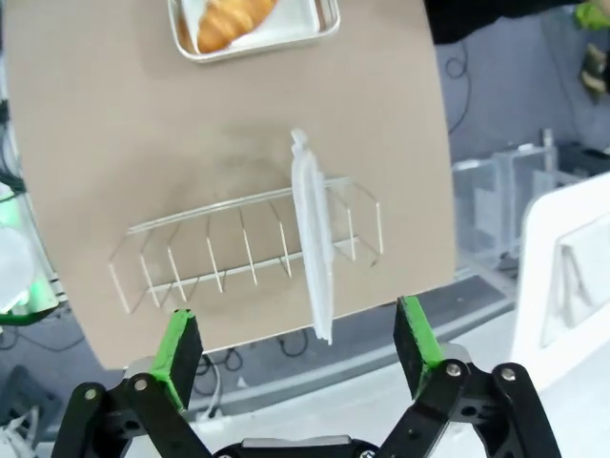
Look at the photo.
Check whether point (464, 78) lies at a greater depth than the racked lid.
Answer:
yes
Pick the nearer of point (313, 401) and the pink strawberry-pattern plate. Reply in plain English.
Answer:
I don't see any pink strawberry-pattern plate in this image.
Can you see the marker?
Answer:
no
